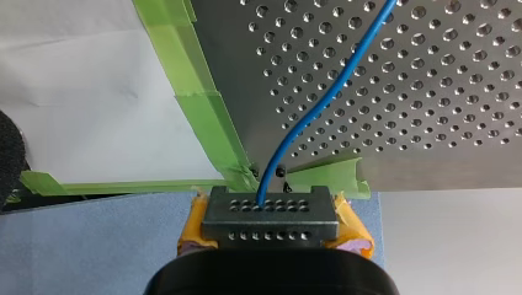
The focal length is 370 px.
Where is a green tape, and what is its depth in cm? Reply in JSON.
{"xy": [334, 175], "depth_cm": 37.5}
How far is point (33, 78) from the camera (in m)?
0.357
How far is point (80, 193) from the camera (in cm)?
51.8
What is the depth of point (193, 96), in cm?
33.3
